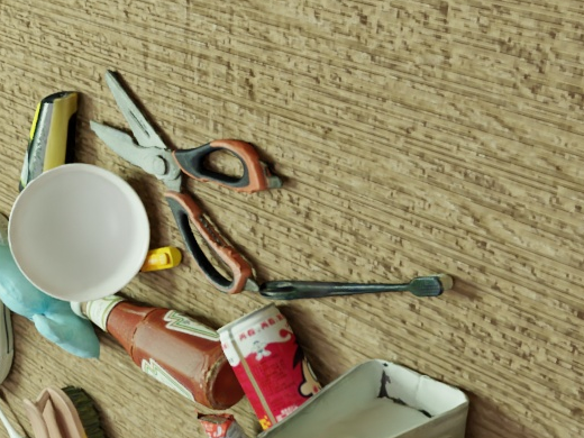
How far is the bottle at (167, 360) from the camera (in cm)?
88.6
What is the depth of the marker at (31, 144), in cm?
96.5
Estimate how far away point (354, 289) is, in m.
0.717
